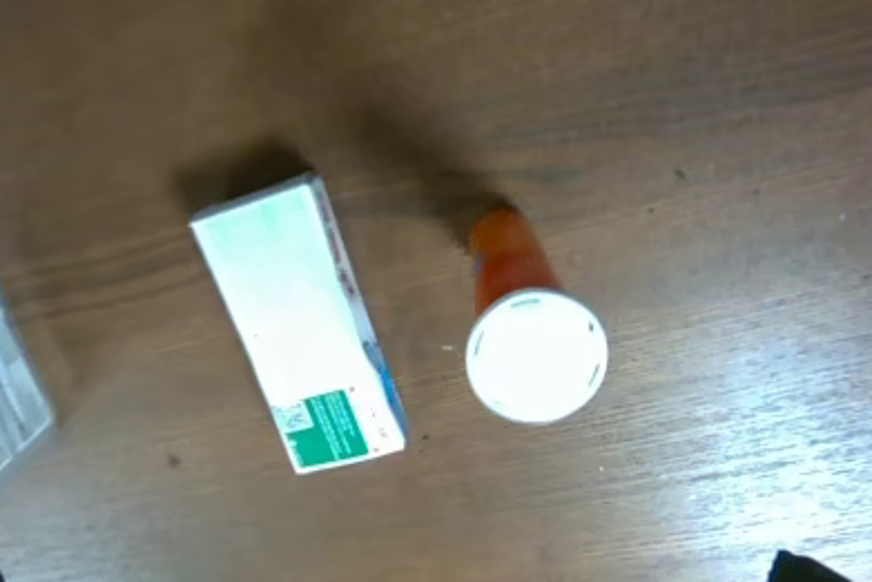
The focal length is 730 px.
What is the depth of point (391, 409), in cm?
31.1
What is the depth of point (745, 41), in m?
0.270
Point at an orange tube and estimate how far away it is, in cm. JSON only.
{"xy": [509, 257], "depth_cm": 23.0}
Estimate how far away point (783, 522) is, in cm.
33.6
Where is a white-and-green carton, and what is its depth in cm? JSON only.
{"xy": [270, 244], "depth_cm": 28.7}
